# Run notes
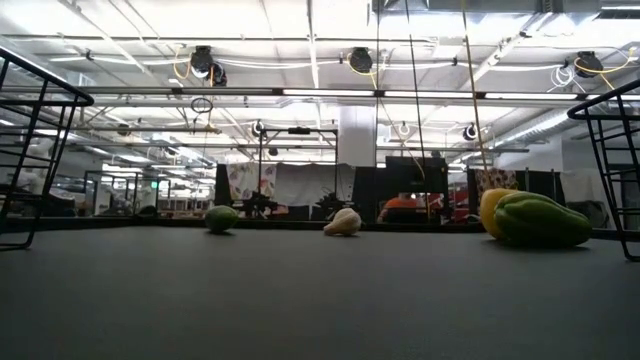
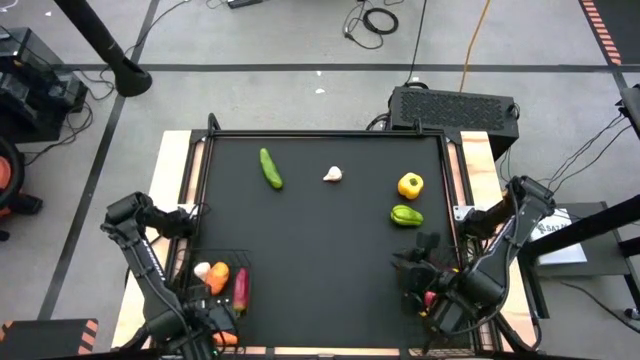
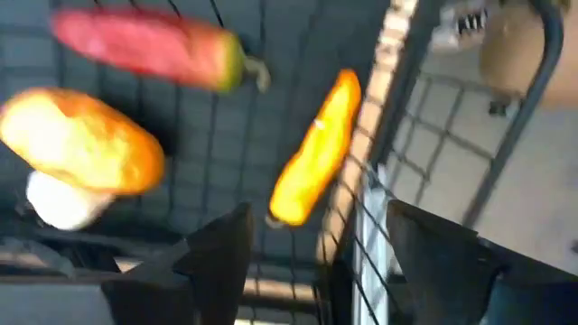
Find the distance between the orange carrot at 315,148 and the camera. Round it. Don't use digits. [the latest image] twenty-three centimetres
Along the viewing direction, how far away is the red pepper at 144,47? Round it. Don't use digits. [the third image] nineteen centimetres
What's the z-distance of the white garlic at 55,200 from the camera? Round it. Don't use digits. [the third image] twenty-one centimetres
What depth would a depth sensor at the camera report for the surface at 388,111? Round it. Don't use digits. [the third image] twenty-four centimetres
